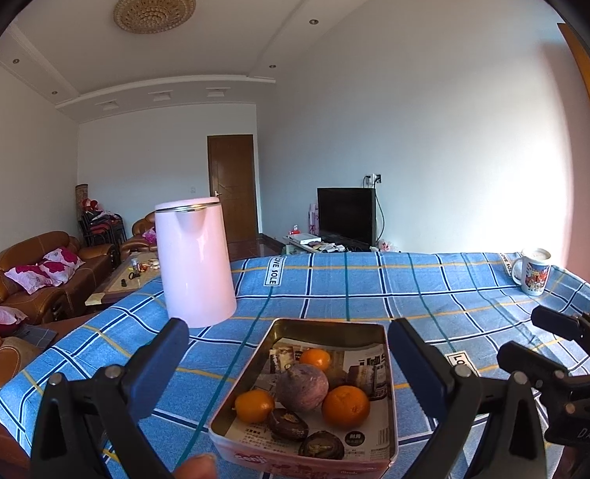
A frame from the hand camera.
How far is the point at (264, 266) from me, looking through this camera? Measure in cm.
54.1

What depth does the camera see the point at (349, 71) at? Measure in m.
1.792

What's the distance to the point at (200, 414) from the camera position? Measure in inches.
7.5

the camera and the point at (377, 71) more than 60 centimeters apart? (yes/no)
Yes

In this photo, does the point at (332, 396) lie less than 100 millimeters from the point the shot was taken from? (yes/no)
No

